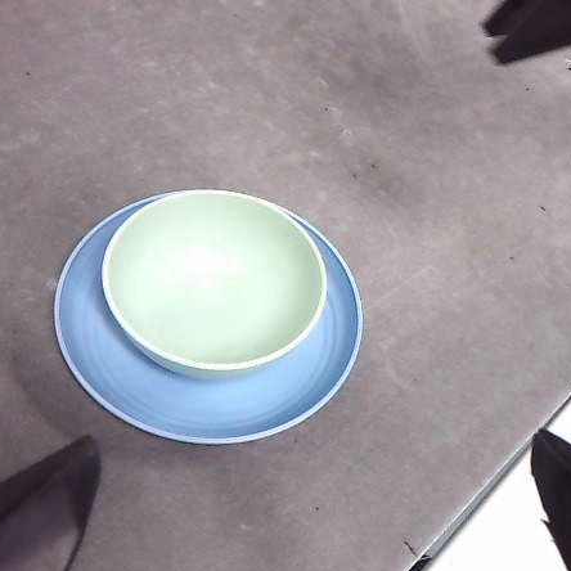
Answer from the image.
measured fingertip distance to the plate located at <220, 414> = 25.5 cm
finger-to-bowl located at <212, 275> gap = 31.5 cm
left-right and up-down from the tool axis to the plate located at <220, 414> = 6.3 cm left, 12.0 cm down
